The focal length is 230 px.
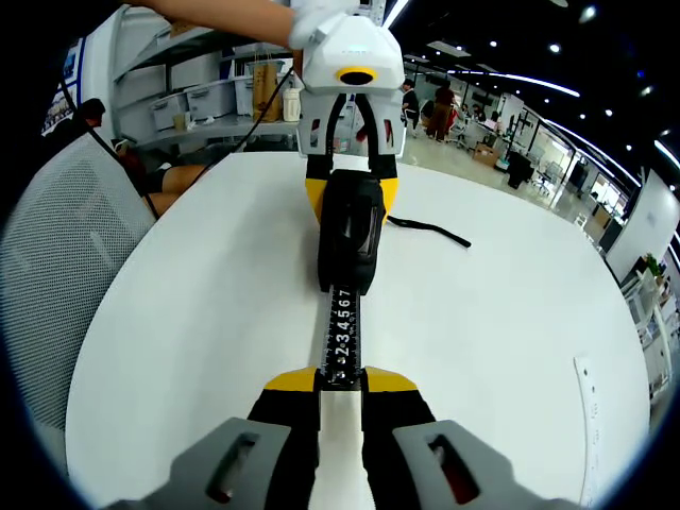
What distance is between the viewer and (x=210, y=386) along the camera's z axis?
121mm

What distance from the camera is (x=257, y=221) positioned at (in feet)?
0.83

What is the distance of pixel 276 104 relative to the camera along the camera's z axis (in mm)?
767

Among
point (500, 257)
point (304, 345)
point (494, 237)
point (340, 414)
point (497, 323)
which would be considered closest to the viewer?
point (340, 414)

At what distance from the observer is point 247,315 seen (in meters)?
0.17

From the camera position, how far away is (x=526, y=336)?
17.4cm

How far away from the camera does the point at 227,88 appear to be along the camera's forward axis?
0.85 metres

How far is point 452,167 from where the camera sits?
278.3 centimetres

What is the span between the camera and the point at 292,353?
5.94 inches

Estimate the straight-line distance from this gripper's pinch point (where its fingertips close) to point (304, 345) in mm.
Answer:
45

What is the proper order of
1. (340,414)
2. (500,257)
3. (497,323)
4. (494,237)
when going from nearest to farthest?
(340,414) → (497,323) → (500,257) → (494,237)

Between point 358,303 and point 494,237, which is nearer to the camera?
point 358,303

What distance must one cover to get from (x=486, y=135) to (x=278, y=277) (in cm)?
532.2

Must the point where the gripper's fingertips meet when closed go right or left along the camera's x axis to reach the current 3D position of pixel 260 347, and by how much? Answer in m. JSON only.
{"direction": "left", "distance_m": 0.065}

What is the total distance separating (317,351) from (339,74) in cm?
20.4

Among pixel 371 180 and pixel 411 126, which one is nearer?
pixel 371 180

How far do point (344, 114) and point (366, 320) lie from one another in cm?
107.3

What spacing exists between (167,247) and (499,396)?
0.38 m

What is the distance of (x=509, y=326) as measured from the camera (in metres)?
0.18

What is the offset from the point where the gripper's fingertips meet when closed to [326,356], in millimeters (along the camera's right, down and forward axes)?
(-14, -7, -4)

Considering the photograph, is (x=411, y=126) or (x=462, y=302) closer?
(x=462, y=302)

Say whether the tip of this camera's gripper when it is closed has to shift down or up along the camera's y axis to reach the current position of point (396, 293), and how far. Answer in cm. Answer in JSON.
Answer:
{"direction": "up", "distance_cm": 3.3}

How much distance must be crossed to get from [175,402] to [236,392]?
0.05 metres

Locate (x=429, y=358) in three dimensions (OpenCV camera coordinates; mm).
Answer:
(68, 76, 157)

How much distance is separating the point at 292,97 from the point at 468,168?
318.6cm

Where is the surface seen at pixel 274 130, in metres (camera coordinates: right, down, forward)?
(-0.289, -0.550, 0.791)

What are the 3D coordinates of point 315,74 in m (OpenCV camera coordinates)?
(-0.021, -0.137, 0.122)
